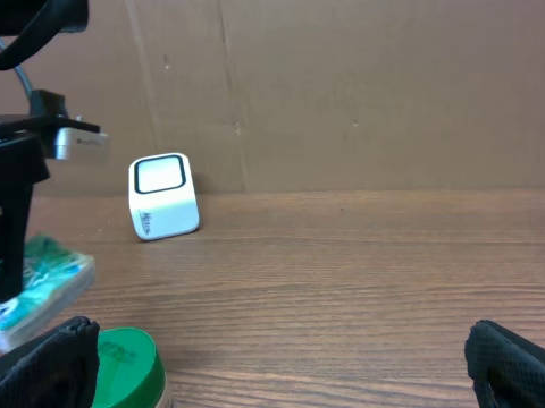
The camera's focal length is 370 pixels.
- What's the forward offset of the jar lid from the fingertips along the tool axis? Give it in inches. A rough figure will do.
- 3in
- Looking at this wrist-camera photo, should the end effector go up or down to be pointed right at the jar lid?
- down
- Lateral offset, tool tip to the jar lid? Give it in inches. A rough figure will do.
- left 4in
